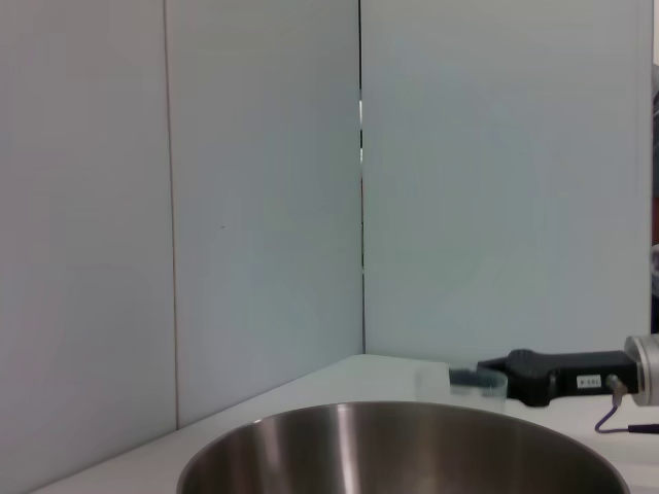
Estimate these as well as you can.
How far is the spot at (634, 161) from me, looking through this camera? 764 mm.
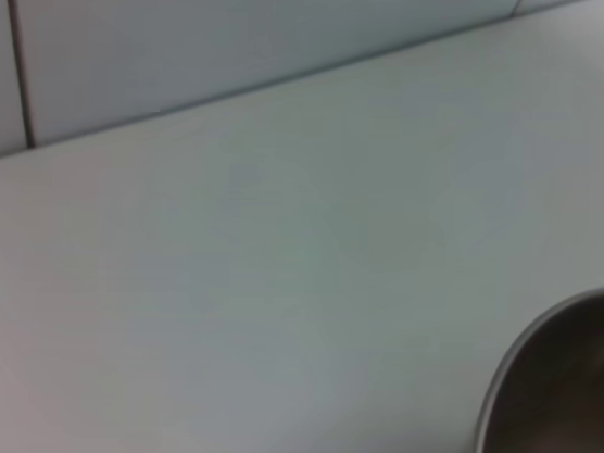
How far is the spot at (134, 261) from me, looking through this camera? 324 mm.
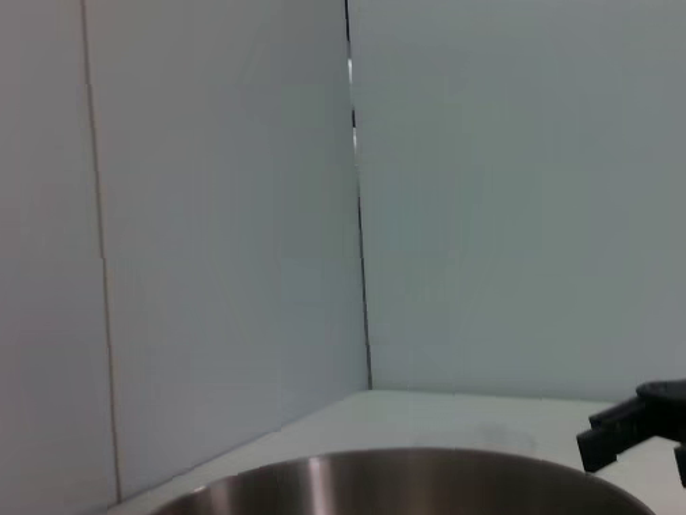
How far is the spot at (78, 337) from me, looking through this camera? 626 mm.
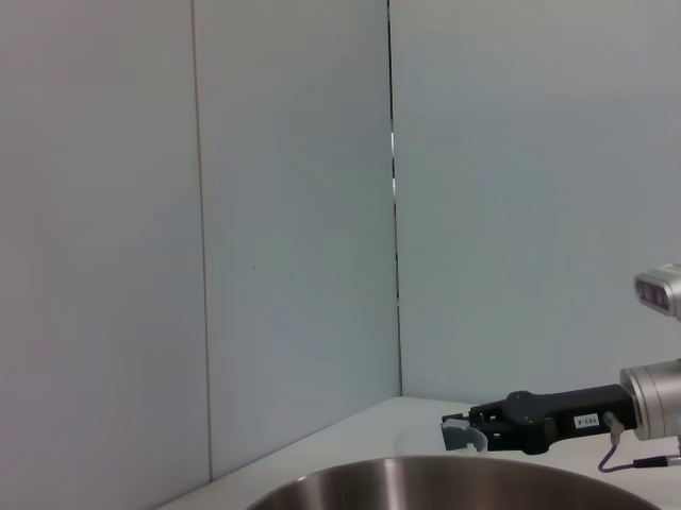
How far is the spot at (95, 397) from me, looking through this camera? 536 mm.
